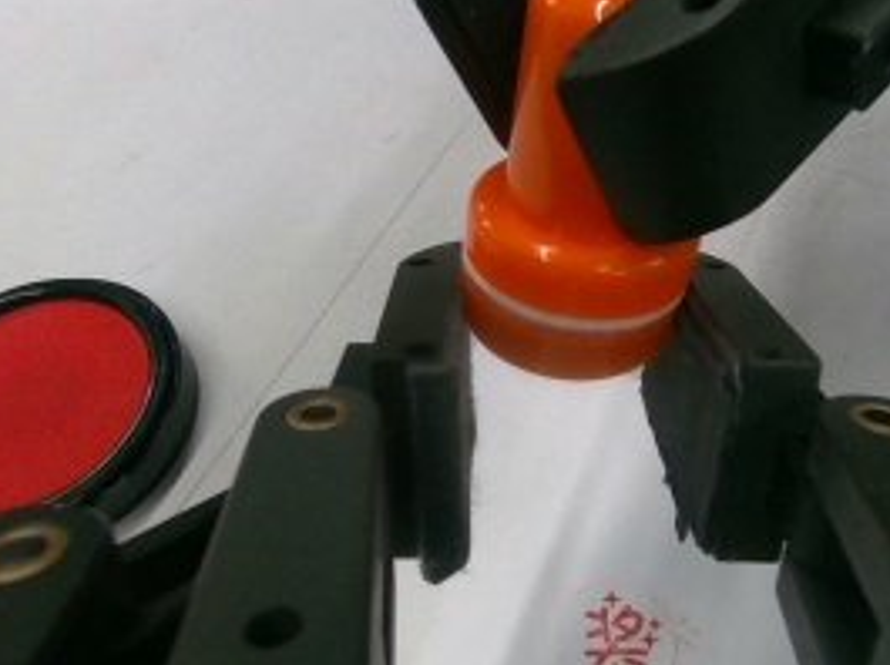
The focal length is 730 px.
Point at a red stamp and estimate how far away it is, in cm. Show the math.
Location: (616, 626)
Endpoints: (562, 643), (676, 643)
Apparent size = 676 − 562 = 114 px
Physical size ≈ 2.3 cm
Distance = focal length × physical size / apparent size = 730 × 2.3 / 114 = 14.7 cm
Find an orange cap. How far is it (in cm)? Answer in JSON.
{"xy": [572, 290], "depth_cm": 8.2}
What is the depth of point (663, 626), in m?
0.148
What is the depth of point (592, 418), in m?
0.173
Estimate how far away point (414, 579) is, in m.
0.155
